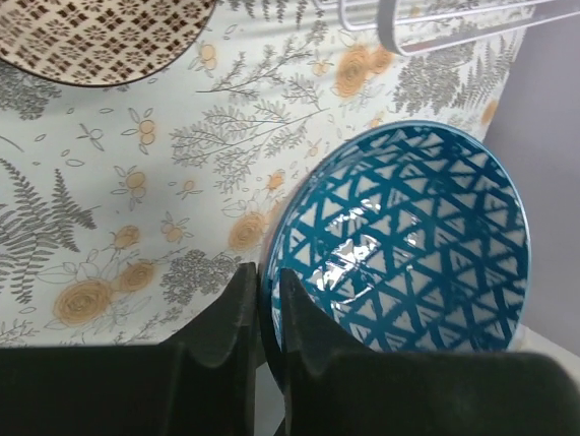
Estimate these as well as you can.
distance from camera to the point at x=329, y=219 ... 17.6 cm
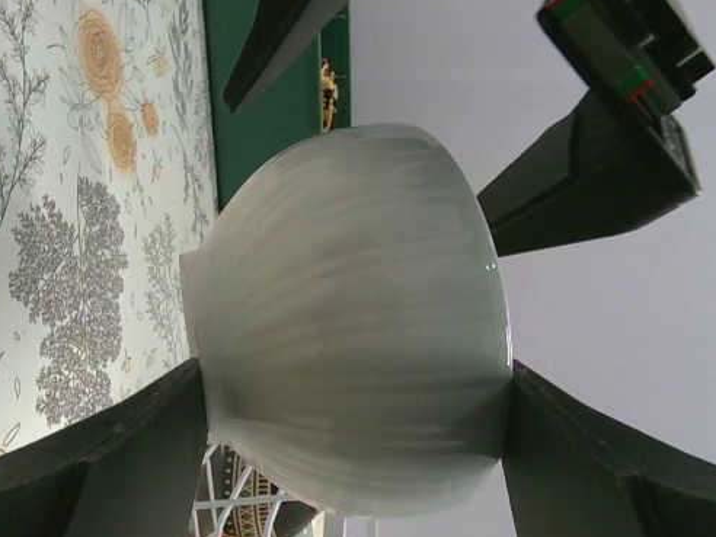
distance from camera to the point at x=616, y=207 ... 14.8 cm
